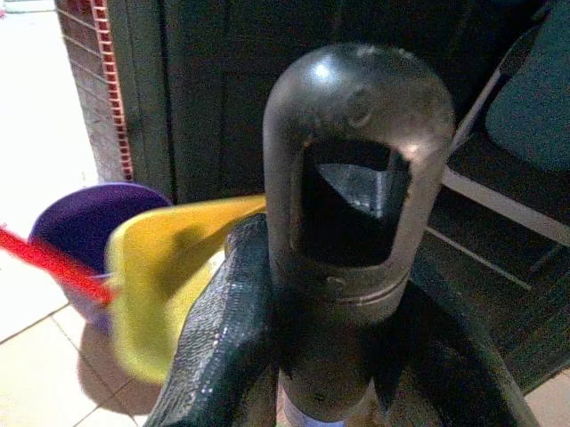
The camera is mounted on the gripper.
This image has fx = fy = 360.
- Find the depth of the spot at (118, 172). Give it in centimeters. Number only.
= 96.5
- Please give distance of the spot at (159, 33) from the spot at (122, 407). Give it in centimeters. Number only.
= 78.3
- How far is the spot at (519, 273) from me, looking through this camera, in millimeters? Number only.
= 900
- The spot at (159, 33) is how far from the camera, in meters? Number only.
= 0.730
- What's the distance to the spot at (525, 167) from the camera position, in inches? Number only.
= 34.6
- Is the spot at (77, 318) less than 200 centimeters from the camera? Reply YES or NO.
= YES
